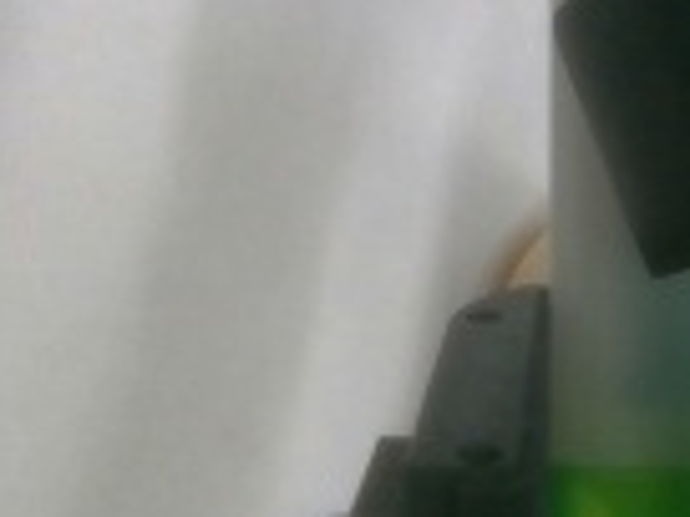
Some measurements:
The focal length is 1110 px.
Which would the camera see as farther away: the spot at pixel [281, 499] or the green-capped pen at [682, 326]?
The spot at pixel [281, 499].
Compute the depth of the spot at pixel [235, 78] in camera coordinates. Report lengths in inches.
6.9 inches.
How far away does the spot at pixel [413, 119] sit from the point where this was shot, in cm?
22.1 centimetres.
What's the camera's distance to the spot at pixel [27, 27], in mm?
141 millimetres.
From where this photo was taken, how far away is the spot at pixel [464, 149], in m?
0.241 metres.
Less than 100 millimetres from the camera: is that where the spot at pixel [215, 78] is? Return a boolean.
False
